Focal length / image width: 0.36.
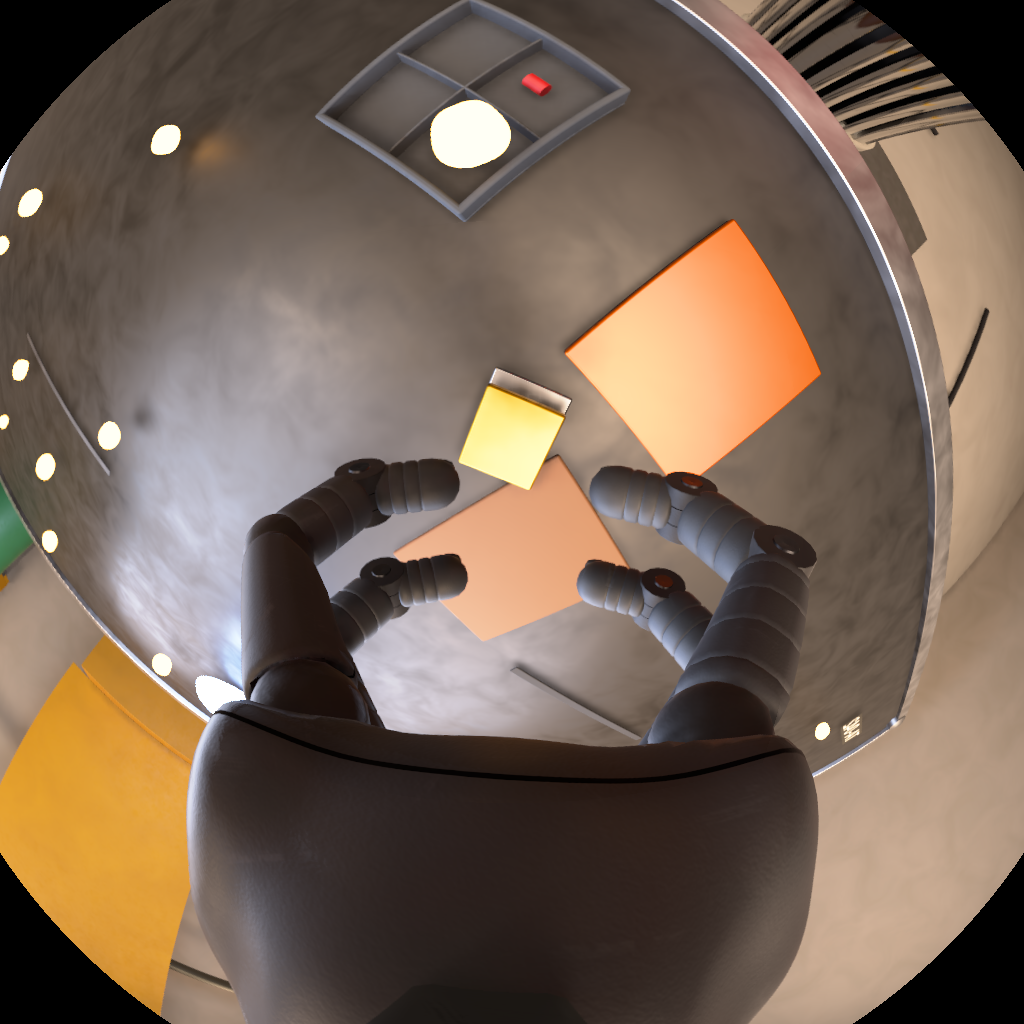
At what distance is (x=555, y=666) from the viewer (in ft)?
1.137

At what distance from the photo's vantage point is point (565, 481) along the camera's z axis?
0.787 ft

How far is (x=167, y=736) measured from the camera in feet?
3.421

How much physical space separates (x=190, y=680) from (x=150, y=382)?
0.654 metres

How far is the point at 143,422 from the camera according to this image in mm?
230

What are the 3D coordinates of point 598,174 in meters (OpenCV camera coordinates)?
(0.049, -0.190, 0.143)

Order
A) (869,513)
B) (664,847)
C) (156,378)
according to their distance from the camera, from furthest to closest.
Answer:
(869,513), (156,378), (664,847)

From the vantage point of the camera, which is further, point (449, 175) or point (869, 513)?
point (869, 513)

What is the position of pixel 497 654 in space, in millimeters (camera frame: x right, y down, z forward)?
(-14, 138, 341)

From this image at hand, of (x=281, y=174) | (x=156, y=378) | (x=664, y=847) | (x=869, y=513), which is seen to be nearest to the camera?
(x=664, y=847)

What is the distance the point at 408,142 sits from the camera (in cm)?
13.0

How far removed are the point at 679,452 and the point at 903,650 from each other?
67.0 cm

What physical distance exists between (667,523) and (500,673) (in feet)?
1.020

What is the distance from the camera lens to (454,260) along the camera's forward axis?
0.578ft

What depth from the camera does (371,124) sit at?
0.403ft

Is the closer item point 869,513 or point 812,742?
point 869,513

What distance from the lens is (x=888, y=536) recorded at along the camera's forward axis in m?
0.248

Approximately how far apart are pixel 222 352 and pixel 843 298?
0.456 meters

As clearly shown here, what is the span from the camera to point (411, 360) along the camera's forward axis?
20.8 centimetres

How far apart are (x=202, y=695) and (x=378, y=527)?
20.18 inches

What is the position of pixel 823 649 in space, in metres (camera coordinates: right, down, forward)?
(0.403, 0.178, 0.337)

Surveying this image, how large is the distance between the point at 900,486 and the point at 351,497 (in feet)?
1.450

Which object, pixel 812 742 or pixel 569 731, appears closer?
pixel 569 731
